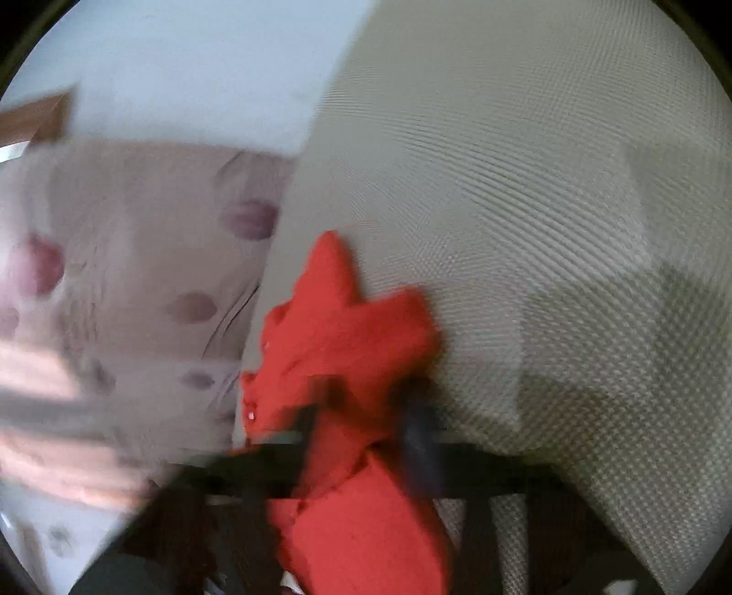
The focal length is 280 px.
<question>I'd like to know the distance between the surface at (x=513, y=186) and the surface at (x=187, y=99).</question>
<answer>308 mm</answer>
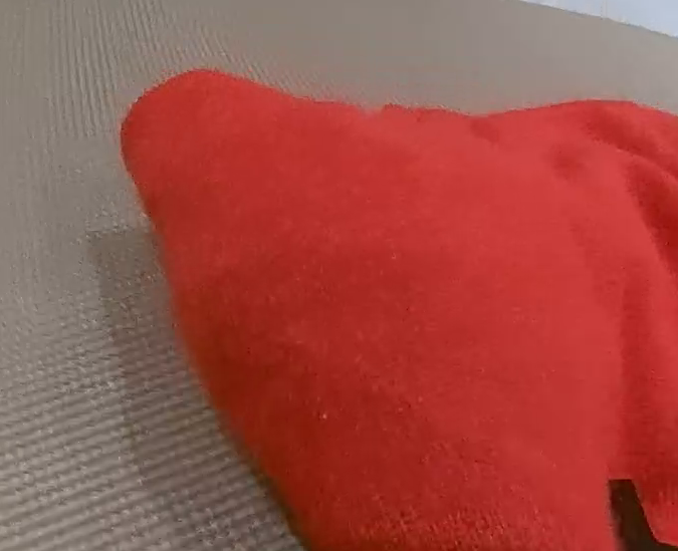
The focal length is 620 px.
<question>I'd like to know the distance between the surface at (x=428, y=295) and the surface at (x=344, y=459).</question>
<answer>28 mm</answer>
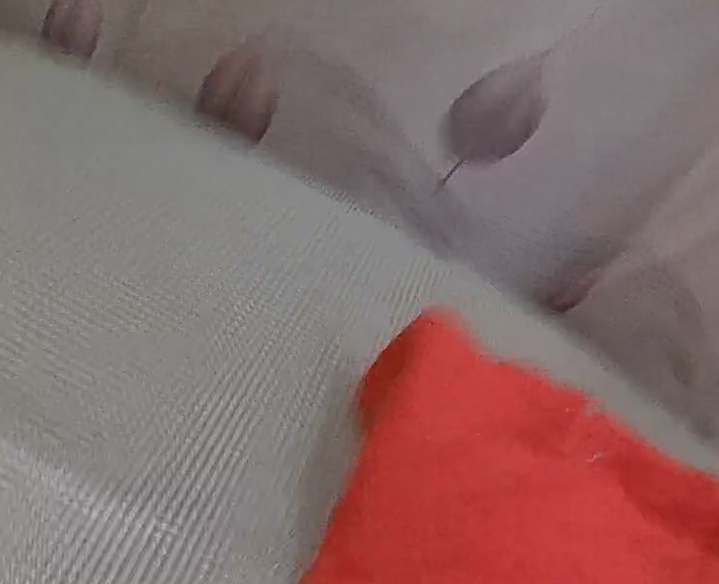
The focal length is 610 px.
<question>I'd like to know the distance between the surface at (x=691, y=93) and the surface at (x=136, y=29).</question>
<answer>368 mm</answer>
